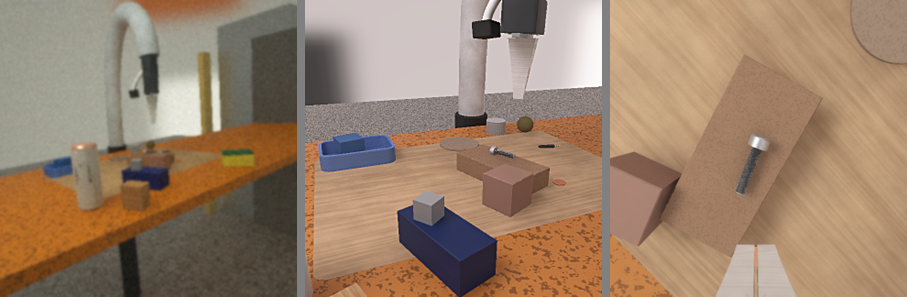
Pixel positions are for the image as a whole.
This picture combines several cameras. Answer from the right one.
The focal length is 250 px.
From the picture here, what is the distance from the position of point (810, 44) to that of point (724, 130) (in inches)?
4.11

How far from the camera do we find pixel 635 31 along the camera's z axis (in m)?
0.21

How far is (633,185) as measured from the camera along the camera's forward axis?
0.18 meters

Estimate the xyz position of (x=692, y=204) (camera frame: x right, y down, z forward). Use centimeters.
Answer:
(-5.2, 4.4, 19.5)

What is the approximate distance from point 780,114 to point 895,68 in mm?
110

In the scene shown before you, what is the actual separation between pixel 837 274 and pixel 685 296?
0.486ft

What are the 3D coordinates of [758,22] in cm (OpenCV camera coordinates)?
(0.0, -10.6, 20.9)

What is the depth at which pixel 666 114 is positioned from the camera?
0.22 meters

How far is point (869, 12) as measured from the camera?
20.3 centimetres

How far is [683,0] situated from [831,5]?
124 mm

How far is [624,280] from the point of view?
24.0cm

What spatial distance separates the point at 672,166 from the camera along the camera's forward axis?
225 millimetres

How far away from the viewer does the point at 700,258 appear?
0.774 feet

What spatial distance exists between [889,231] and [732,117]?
176mm

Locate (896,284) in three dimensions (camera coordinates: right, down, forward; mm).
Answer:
(129, 127, 236)

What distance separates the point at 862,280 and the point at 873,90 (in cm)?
17.4

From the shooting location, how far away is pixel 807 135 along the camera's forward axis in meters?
0.22

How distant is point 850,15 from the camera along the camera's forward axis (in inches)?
8.06
